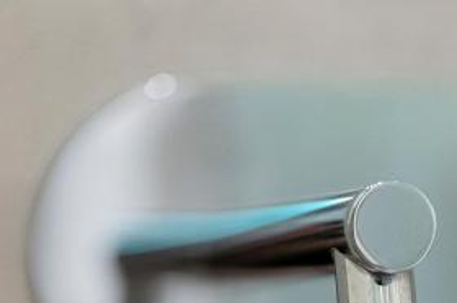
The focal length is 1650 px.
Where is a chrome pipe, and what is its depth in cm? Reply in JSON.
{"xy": [302, 243], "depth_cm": 45.7}
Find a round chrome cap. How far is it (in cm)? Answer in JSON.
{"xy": [390, 227], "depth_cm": 43.5}
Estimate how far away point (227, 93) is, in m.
0.592
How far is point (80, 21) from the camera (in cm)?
58.7
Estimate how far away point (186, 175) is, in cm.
59.2
